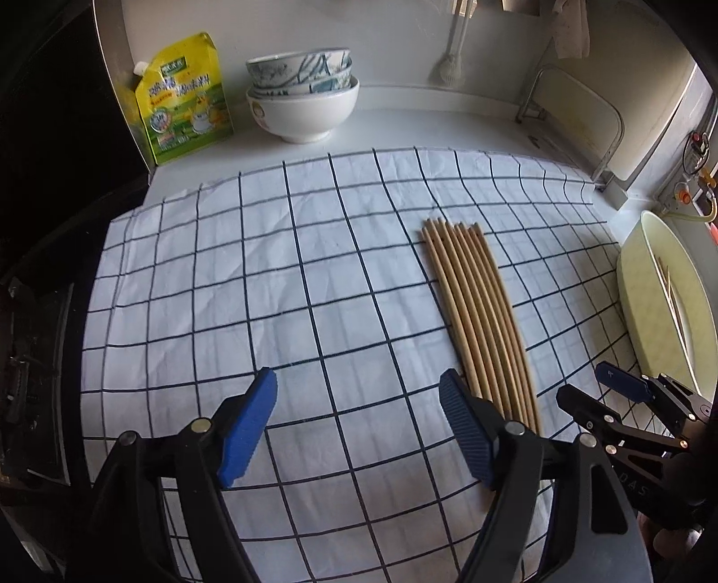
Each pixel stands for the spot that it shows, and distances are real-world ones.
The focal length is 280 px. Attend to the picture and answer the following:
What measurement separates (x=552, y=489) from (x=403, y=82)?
0.54 meters

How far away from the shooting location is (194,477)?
0.167ft

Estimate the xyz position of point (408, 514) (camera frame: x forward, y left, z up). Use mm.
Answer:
(134, -32, -137)

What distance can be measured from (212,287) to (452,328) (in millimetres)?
191

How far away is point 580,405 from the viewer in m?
0.12

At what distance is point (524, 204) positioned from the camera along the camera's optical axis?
0.28m

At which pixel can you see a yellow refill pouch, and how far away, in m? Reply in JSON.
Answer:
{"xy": [184, 99], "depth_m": 0.236}

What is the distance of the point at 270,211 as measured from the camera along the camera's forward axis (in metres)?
0.24

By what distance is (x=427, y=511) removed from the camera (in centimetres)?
13.5

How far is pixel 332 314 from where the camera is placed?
196 mm

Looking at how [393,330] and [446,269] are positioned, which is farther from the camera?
[446,269]

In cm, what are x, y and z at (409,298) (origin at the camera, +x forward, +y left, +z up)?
(20.6, -3.9, 0.2)

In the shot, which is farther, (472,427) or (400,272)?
(400,272)

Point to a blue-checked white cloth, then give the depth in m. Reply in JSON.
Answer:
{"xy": [269, 269], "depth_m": 0.210}

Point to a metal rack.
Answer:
(575, 112)

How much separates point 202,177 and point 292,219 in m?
0.16

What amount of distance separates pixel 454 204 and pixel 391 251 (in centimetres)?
9.9

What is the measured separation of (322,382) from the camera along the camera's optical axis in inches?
6.85

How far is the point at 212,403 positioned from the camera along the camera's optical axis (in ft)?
0.53

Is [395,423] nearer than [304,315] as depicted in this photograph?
Yes
